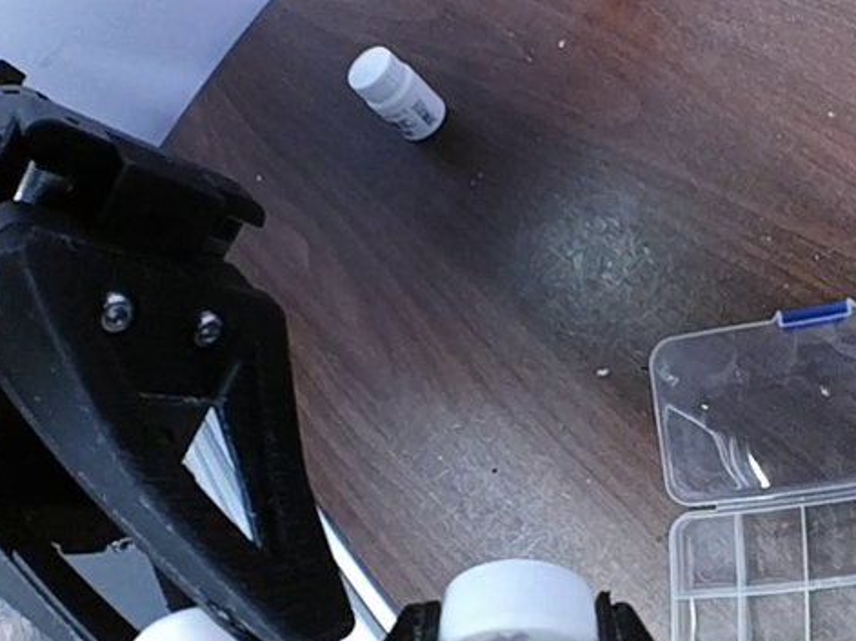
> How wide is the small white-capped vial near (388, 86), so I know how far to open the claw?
0.031 metres.
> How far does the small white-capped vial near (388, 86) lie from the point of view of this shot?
0.322 metres.
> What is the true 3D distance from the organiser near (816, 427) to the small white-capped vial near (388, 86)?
0.272 metres.
